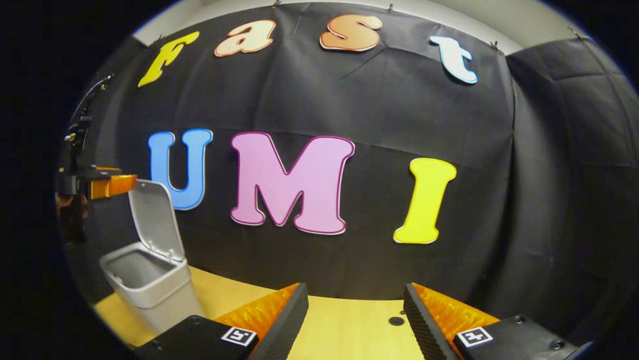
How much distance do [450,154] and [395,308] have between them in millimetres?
661

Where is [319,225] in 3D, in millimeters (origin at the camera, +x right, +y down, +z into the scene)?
(-1, 152, 599)

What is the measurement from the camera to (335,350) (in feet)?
1.203

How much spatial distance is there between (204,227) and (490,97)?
1196 mm

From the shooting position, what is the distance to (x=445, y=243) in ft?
1.955

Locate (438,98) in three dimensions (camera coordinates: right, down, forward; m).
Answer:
(0.375, -0.319, 0.546)

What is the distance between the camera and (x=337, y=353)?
350 mm

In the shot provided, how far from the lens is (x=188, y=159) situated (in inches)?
23.01

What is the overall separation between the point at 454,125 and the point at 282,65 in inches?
23.88

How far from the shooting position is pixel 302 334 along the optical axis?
1.409 ft

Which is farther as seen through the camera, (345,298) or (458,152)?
(345,298)

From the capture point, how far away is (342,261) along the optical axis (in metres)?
0.616

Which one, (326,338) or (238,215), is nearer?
(326,338)

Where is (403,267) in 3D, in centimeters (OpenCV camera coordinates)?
(28.9, 34.6, 61.1)

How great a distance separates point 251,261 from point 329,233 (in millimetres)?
305

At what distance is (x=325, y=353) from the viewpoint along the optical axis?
0.349m

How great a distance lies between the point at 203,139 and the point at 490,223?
109.9 cm

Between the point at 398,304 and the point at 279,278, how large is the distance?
466 mm

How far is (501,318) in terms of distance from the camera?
394 millimetres

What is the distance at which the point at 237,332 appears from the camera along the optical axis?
61mm
